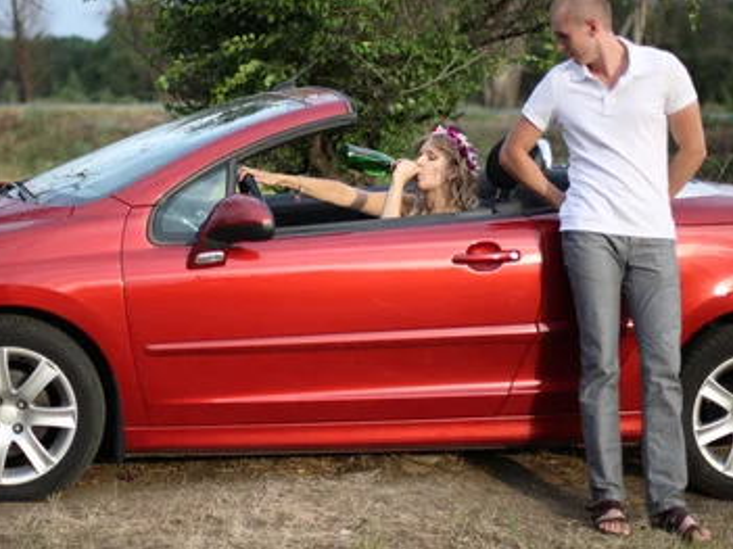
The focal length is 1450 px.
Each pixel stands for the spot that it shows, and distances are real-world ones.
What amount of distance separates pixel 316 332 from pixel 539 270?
87cm

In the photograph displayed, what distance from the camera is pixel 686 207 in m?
5.64

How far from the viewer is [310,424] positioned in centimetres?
546

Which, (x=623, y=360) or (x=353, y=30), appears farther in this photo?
(x=353, y=30)

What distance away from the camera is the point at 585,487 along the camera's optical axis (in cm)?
588

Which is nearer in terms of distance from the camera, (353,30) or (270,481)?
(270,481)

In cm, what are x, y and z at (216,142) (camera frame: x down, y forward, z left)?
(-50, 551, 57)

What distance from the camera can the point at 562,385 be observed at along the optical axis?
556cm

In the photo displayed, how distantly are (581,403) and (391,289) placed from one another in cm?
80

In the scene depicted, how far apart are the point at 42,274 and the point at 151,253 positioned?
395 mm

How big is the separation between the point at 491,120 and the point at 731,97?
673cm

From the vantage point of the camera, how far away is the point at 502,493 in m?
5.72

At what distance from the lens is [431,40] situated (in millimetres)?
13220

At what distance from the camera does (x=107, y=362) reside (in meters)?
5.26

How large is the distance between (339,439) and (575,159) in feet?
4.48

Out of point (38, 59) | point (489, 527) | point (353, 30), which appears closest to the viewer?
point (489, 527)

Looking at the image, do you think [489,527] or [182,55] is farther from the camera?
[182,55]

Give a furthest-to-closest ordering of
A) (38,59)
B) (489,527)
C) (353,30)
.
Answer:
(38,59)
(353,30)
(489,527)

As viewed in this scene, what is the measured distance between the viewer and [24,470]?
528cm

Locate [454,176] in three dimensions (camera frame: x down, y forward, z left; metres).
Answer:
(-0.41, 5.99, -0.36)

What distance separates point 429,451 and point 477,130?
22871 millimetres

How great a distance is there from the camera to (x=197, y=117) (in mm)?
6326

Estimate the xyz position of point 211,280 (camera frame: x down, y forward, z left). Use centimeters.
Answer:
(2, 524, 56)
